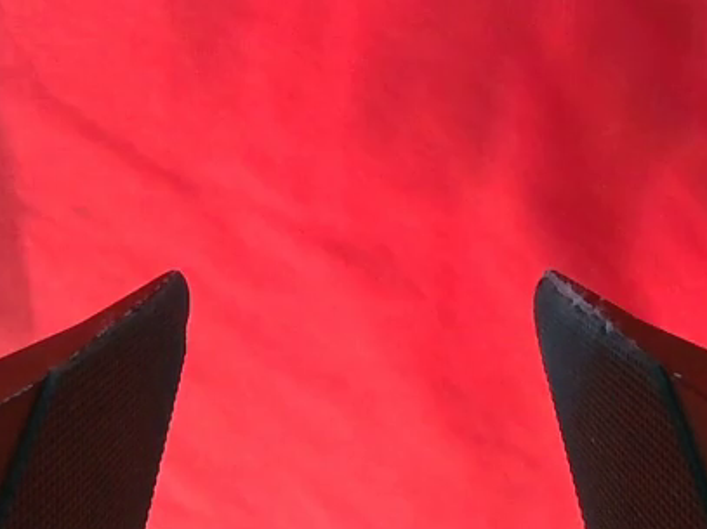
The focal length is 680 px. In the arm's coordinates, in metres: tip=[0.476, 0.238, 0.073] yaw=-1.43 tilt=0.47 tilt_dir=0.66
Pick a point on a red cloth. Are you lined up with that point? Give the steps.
Red cloth: pixel (238, 30)
Going straight down, the gripper lands at: (408, 186)
Gap right in the picture ≈ -0.048 m
Gap up in the picture ≈ 0.042 m
Picture right, in the arm's axes = (cos(yaw), sin(yaw)) = (cos(-1.43), sin(-1.43)) = (0.140, -0.990)
Picture up, in the arm's axes = (-sin(yaw), cos(yaw)) = (0.990, 0.140)
Move = gap right × picture right + gap up × picture up = -0.048 × (0.140, -0.990) + 0.042 × (0.990, 0.140) = (0.035, 0.053) m
Goal = tip + move = (0.476, 0.238) + (0.035, 0.053) = (0.511, 0.291) m
Length of the move = √(0.035² + 0.053²) = 0.064 m
Lined up (within 0.02 m)? 0.064 ≥ 0.02, so no
